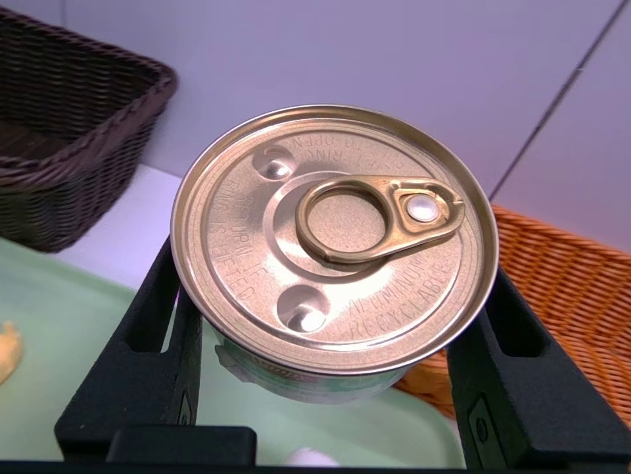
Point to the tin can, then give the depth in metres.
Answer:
(333, 240), 0.093 metres

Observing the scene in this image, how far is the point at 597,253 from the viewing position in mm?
373

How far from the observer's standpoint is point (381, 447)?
10.60 inches

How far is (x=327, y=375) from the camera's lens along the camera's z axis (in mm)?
80

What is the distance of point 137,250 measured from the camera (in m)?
0.340

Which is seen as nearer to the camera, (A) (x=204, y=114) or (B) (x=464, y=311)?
(B) (x=464, y=311)

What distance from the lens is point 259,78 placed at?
36.0cm

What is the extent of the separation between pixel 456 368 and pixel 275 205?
5.7 centimetres

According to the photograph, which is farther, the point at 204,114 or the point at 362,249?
the point at 204,114

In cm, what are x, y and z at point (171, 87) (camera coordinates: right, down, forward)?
(-11.9, -12.3, 34.3)

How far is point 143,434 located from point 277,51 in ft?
1.095

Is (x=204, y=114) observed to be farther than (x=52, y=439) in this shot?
Yes

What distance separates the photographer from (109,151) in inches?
10.65

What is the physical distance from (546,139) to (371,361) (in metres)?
0.328

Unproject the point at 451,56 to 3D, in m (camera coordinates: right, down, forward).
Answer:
(0.099, -0.133, 0.323)

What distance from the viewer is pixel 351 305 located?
3.41 inches

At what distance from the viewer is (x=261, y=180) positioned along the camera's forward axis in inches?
3.95

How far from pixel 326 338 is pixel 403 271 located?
0.022 m
